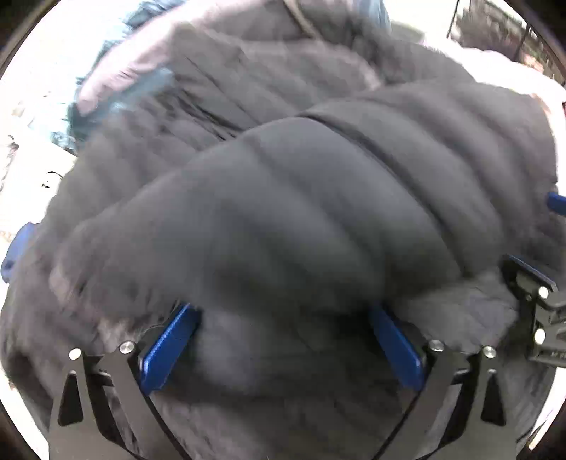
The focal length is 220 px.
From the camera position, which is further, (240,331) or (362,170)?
(240,331)

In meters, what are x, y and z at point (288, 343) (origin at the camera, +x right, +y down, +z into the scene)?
(0.002, 0.049, 0.094)

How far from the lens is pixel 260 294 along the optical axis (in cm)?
8.5

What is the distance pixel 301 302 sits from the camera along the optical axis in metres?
0.086

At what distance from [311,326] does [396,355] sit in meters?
0.042

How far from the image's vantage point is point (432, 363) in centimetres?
5.6

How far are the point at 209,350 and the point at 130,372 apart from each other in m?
0.048

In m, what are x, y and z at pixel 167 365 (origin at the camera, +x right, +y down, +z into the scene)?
(-0.049, 0.054, 0.071)

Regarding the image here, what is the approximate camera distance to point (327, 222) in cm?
7.7

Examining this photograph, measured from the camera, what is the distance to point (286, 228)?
7.7cm

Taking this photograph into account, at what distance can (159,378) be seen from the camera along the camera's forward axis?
62 millimetres

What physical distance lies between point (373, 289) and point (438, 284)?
0.106ft

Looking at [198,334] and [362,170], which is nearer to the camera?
[362,170]

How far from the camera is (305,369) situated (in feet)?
0.297

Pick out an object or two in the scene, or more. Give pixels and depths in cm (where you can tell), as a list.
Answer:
- dark blue garment [15,248]
- dark quilted jacket [283,212]: 7.7 cm

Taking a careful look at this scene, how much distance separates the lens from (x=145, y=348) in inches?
2.59
